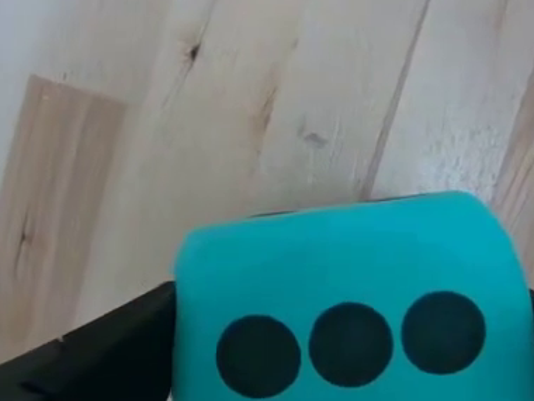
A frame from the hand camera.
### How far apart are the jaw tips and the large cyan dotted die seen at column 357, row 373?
The fingertips are 2.3 cm from the large cyan dotted die.

